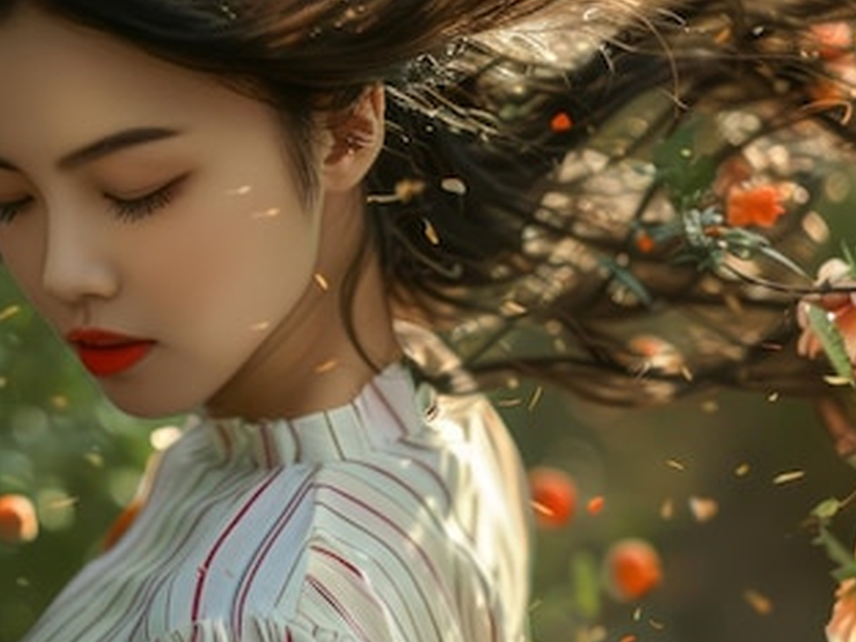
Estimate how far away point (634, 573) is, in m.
1.343
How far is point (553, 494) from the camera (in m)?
1.273
